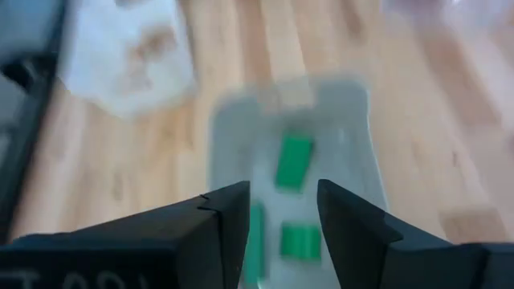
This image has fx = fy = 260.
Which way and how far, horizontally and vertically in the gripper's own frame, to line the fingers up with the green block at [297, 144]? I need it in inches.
Shift 1.1 inches right and 1.3 inches down.
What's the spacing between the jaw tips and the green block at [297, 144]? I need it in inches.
Close to 6.4 inches.
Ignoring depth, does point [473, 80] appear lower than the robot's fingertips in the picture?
No.
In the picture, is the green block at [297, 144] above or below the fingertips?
The green block at [297, 144] appears above the fingertips in the picture.
